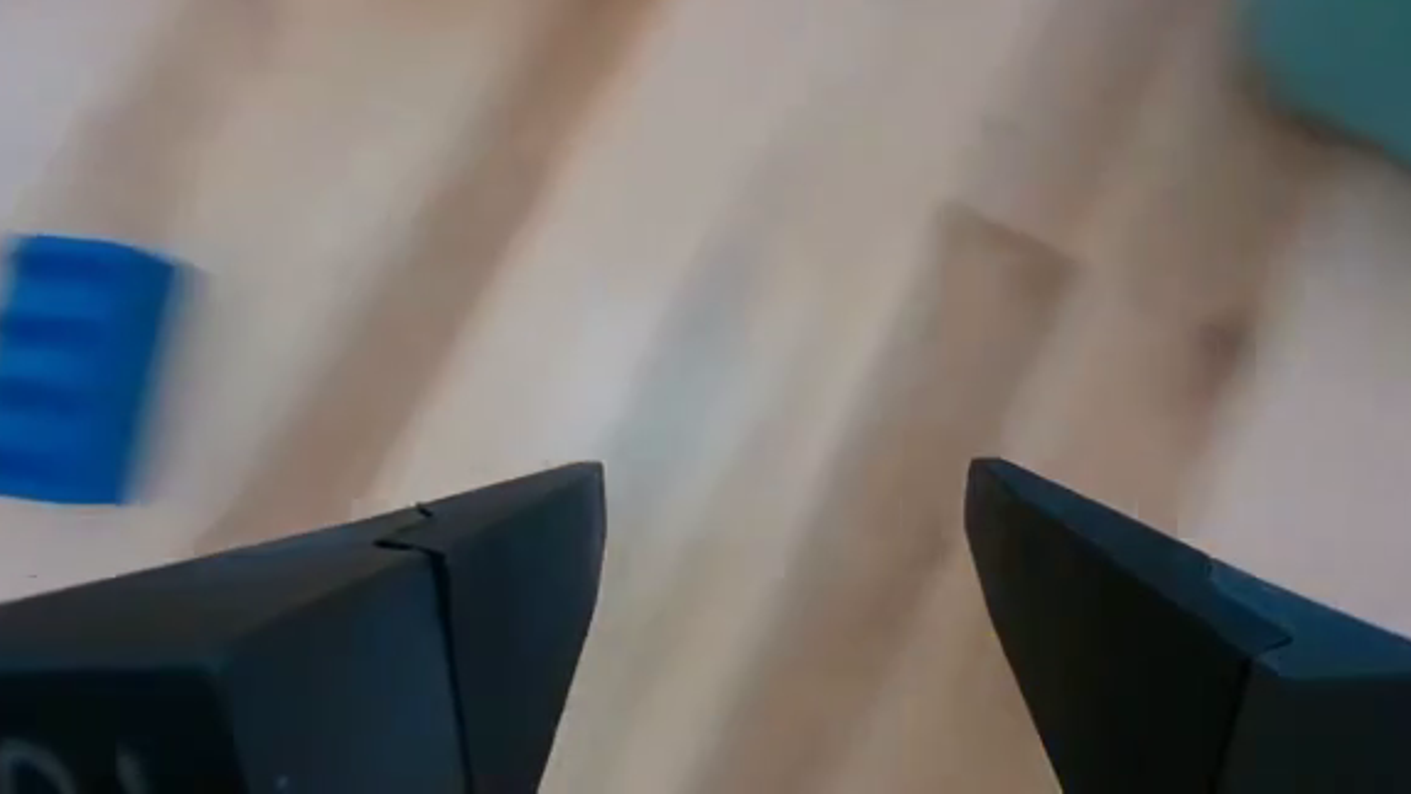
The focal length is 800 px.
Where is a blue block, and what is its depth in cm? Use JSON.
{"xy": [55, 369], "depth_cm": 19.4}
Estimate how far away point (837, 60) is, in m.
0.217
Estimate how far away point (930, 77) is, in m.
0.214
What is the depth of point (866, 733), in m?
0.186
